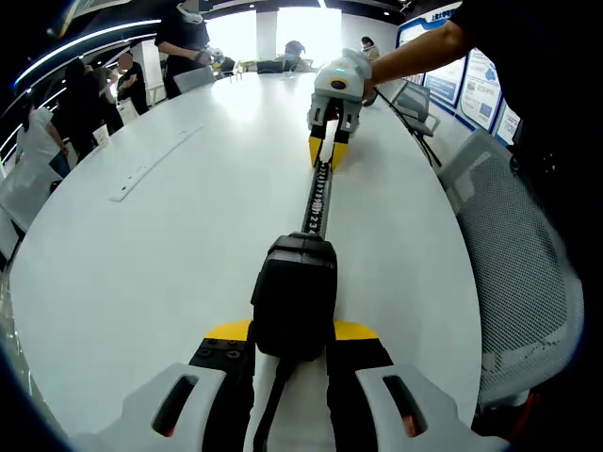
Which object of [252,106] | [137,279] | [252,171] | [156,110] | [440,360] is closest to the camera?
[440,360]

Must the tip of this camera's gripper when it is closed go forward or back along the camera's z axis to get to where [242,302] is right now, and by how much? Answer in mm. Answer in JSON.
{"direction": "forward", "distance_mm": 63}

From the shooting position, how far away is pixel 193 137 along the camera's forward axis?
411mm

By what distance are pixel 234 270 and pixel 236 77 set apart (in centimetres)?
169.1

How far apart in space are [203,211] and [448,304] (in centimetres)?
34.2

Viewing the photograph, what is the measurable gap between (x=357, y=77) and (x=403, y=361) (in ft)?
1.159

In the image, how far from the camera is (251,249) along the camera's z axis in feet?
0.711

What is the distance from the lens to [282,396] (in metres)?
0.120

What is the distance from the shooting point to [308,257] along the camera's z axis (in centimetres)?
10.6

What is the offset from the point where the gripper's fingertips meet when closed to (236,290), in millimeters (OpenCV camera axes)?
(-65, 2, 70)

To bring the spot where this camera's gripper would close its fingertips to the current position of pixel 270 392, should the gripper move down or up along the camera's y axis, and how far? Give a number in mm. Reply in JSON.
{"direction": "down", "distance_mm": 75}

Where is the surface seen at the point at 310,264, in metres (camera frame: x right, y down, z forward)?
(0.007, 0.018, 0.103)

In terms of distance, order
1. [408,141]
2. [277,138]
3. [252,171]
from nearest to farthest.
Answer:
[252,171], [277,138], [408,141]

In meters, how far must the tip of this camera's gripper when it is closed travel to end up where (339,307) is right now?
0.078

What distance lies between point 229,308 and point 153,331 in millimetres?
93

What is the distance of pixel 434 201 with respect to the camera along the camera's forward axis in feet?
0.954

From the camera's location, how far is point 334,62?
208mm

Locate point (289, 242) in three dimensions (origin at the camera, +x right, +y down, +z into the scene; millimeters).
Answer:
(-5, 7, 113)

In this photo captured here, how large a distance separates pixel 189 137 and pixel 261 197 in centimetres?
32.7

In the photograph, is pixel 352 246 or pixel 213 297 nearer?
pixel 213 297

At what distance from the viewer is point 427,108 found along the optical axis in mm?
1806

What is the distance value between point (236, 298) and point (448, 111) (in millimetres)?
2696

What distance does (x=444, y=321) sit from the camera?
0.166 meters

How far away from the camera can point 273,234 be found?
0.230 meters

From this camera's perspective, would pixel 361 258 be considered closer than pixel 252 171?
Yes

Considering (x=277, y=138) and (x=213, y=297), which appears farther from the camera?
(x=277, y=138)

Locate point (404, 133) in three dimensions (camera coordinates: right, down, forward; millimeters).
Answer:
(332, -299, 498)
